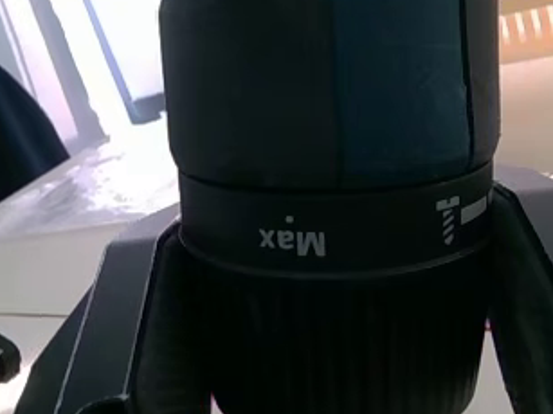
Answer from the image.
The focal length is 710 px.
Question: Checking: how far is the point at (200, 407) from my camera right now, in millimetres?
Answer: Approximately 88 millimetres

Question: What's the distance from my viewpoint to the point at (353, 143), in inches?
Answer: Approximately 2.7 inches

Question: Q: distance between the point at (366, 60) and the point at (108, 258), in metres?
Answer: Approximately 0.040 metres

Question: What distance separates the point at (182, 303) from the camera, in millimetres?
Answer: Approximately 85 millimetres

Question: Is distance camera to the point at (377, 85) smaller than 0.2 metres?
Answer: Yes

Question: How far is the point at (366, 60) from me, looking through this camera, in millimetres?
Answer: Approximately 67 millimetres

